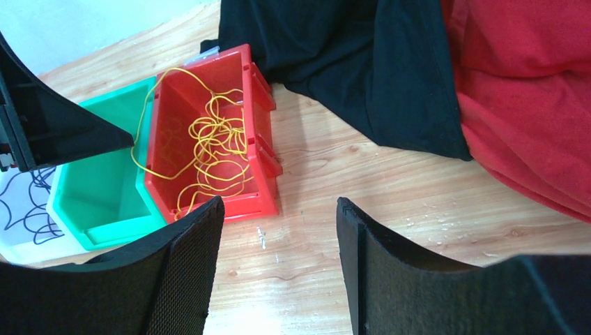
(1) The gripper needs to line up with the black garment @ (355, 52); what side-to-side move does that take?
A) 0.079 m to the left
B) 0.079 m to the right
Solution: B
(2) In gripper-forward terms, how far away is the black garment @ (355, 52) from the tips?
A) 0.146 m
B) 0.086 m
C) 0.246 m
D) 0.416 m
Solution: C
